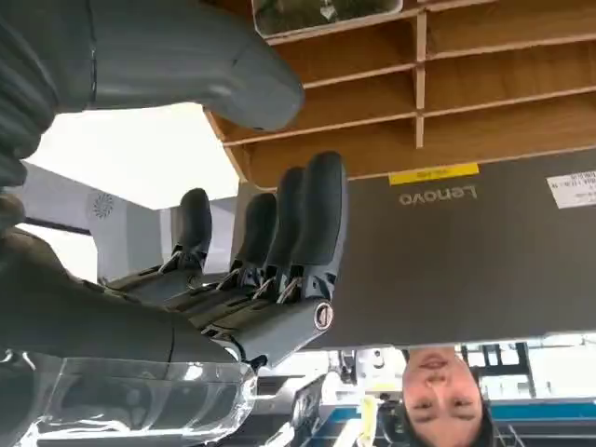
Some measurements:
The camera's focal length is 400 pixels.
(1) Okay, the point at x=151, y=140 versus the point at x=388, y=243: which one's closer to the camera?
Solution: The point at x=388, y=243.
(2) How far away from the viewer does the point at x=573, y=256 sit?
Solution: About 278 mm.
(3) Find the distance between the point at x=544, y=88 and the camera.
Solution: About 188 mm.
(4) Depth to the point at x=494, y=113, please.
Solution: About 217 mm.
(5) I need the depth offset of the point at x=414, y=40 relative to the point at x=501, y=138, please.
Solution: About -41 mm.
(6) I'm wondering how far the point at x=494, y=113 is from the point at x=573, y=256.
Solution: About 133 mm.
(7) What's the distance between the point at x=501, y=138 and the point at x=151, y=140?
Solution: About 379 mm.
